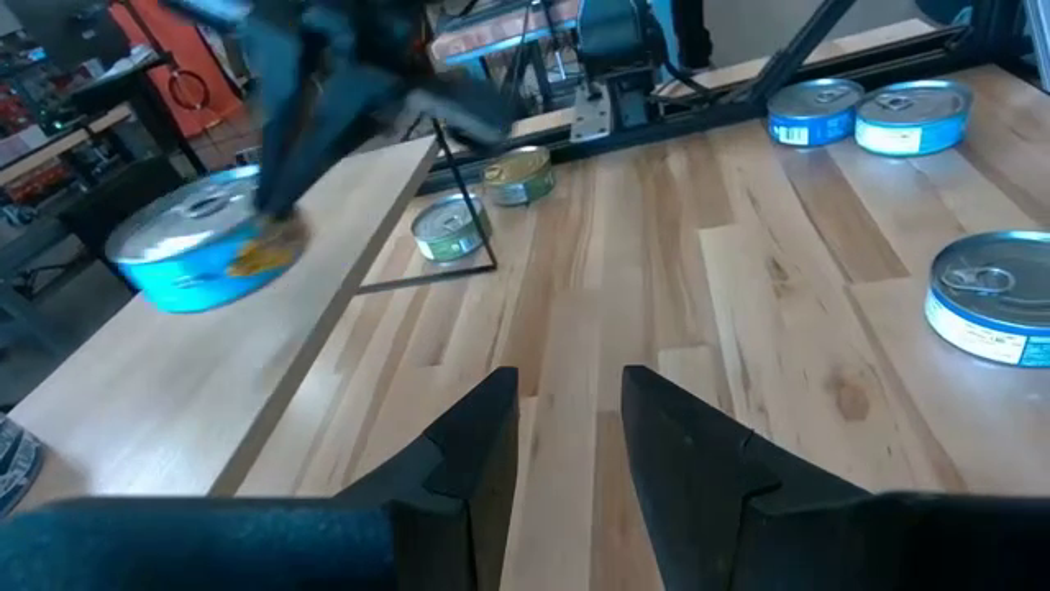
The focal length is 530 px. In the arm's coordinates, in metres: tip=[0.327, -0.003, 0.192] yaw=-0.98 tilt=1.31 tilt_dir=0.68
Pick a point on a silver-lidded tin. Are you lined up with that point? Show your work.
Silver-lidded tin: pixel (990, 273)
Going straight down, the gripper lands: below the picture
Offset right in the picture ≈ 0.220 m
Offset up in the picture ≈ 0.184 m
Picture right, in the arm's axes = (cos(yaw), sin(yaw)) = (cos(-0.98), sin(-0.98)) = (0.557, -0.830)
Picture up, in the arm's axes = (-sin(yaw), cos(yaw)) = (0.830, 0.557)
Move = offset right * picture right + offset up * picture up = 0.220 * (0.557, -0.830) + 0.184 * (0.830, 0.557) = (0.275, -0.080) m
New position = tip + move = (0.327, -0.003) + (0.275, -0.080) = (0.602, -0.083) m
Distance to move = sqrt(0.275^2 + (-0.080)^2) = 0.286 m
Lined up (within 0.02 m)? 0.286 >= 0.02, so no
